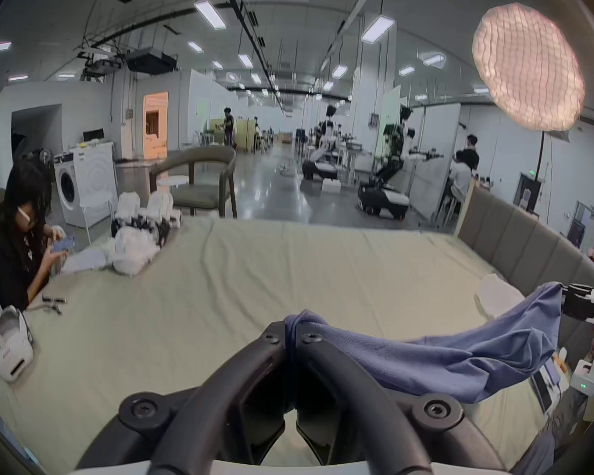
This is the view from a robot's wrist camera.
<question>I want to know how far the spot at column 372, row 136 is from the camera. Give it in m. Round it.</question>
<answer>Looks like 5.11 meters.</answer>
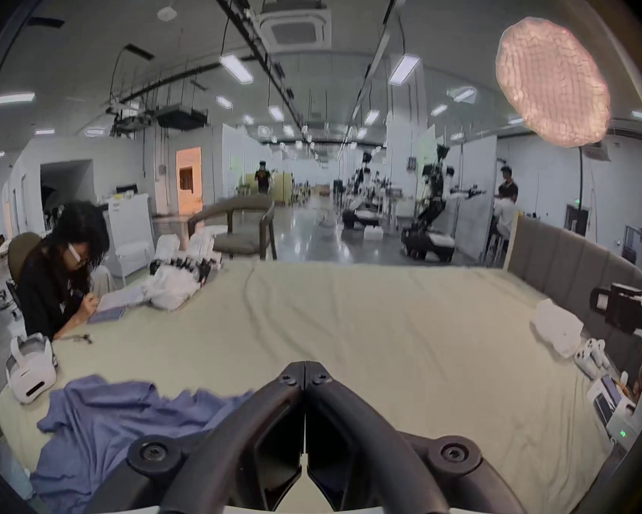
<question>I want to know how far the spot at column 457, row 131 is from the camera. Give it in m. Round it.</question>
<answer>Looks like 5.68 meters.</answer>
